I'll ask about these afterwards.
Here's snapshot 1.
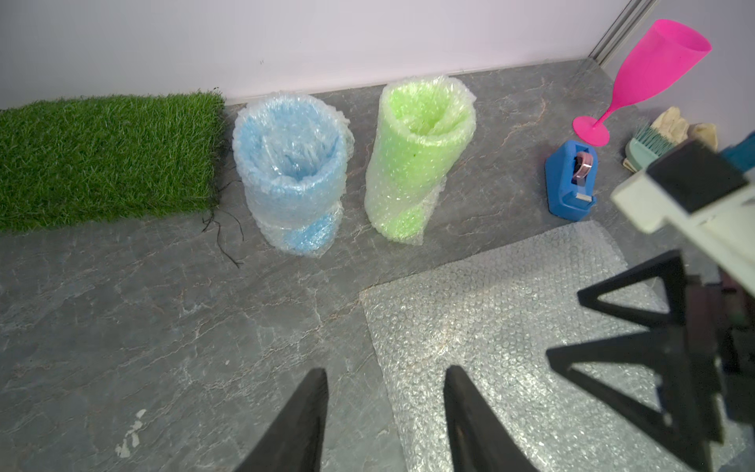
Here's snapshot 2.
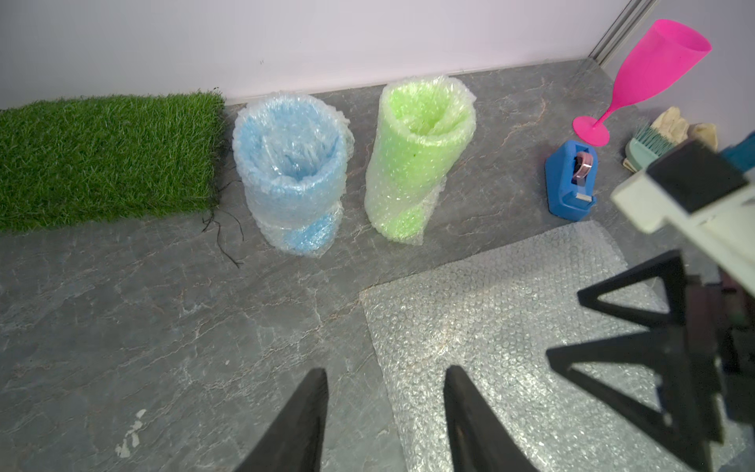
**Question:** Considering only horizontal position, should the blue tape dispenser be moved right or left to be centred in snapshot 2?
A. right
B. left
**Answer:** B

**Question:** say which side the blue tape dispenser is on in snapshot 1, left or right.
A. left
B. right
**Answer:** B

